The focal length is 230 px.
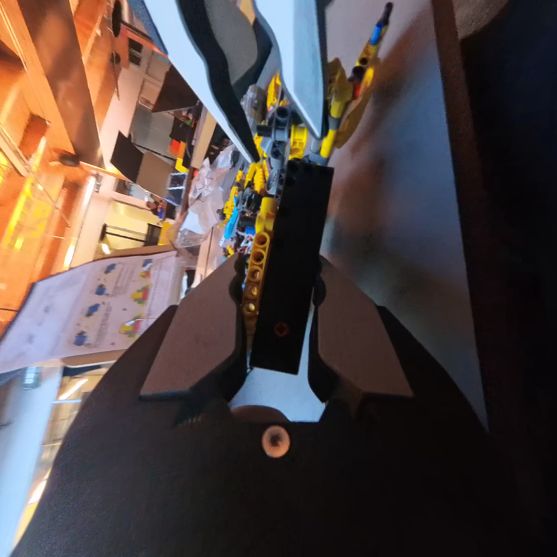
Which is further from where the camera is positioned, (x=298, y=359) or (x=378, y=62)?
(x=378, y=62)

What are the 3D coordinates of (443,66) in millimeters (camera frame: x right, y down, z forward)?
(94, -121, 133)

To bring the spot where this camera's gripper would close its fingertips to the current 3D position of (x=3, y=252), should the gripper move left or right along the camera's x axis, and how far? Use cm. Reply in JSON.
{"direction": "left", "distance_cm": 518.7}

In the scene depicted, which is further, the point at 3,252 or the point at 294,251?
the point at 3,252

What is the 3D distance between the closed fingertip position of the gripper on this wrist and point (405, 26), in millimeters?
183

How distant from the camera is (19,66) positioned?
373.1 centimetres

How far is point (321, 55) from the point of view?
9.4 cm

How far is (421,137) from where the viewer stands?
0.438ft

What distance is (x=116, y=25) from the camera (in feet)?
10.66

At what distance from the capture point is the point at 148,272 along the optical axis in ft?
2.04

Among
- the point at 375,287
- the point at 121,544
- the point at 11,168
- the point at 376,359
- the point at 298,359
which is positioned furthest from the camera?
the point at 11,168

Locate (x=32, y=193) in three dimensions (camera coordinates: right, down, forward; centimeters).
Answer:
(-493.5, -170.5, 469.6)

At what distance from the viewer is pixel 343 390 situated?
0.07m

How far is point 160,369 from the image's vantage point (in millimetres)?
68

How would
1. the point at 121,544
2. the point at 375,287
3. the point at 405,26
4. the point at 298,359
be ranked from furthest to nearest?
the point at 405,26 → the point at 375,287 → the point at 298,359 → the point at 121,544

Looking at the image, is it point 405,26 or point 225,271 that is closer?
point 225,271

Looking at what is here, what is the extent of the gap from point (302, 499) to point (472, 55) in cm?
27.8

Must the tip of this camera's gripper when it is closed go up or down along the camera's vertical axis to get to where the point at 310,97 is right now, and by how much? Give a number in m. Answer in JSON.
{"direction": "up", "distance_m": 0.064}

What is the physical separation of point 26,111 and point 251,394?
6.98 metres

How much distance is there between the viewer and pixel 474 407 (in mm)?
89

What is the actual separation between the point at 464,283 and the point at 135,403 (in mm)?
127

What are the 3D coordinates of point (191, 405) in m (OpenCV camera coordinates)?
(-0.023, 0.034, 0.063)

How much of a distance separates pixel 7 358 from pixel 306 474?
0.79m

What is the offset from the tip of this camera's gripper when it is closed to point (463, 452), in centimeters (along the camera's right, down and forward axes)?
(4.1, 5.3, -10.1)

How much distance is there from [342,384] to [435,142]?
5.35 inches

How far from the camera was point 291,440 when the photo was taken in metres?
0.05
